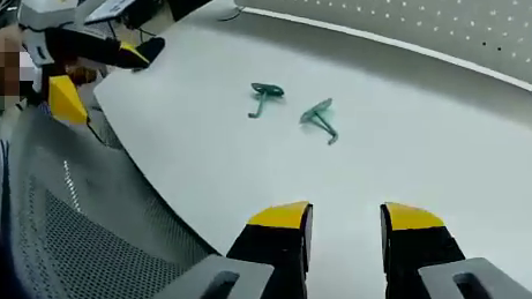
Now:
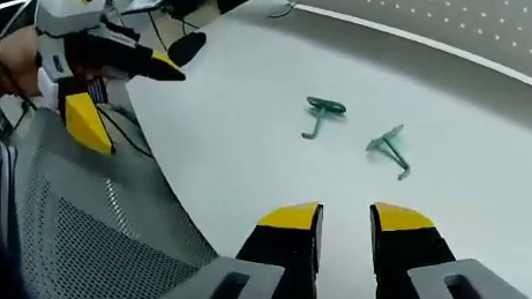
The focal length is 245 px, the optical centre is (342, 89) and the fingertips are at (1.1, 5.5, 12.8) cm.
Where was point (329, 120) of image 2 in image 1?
[270, 102]
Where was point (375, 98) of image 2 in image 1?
[310, 81]
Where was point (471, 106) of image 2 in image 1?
[402, 86]
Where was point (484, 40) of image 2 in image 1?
[422, 31]
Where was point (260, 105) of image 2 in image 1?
[213, 95]
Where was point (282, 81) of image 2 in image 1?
[230, 74]
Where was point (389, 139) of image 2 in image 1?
[319, 112]
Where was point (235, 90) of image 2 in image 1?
[192, 84]
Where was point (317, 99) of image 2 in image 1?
[261, 85]
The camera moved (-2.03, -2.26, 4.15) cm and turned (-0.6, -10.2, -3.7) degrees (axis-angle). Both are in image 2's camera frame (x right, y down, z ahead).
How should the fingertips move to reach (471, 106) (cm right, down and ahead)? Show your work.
In image 1: (402, 86)
Lens distortion: too large to triangulate
Depth by eye ≈ 25.5 cm
Right of the camera ≈ 14.9 cm
Down from the camera ≈ 2.0 cm
Offset = (right, down, depth) - fingertips = (14.9, 2.0, 25.5) - (1.1, 5.5, 12.8) = (13.8, -3.5, 12.7) cm
Would closing now pinch that exact spot? no
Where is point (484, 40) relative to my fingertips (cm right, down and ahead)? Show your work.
In image 1: (422, 31)
Lens distortion: too large to triangulate
Depth by eye ≈ 28.7 cm
Right of the camera ≈ 19.2 cm
Down from the camera ≈ -6.6 cm
Offset = (right, down, depth) - fingertips = (19.2, -6.6, 28.7) - (1.1, 5.5, 12.8) = (18.1, -12.1, 15.9) cm
Would closing now pinch that exact spot? no
